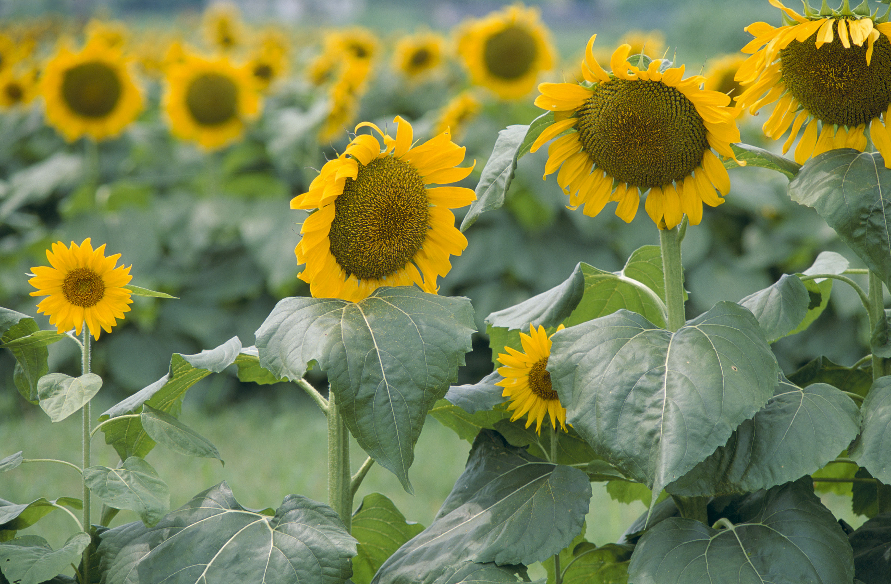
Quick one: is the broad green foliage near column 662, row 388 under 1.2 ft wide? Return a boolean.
true
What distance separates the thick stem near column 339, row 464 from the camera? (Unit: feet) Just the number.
4.9
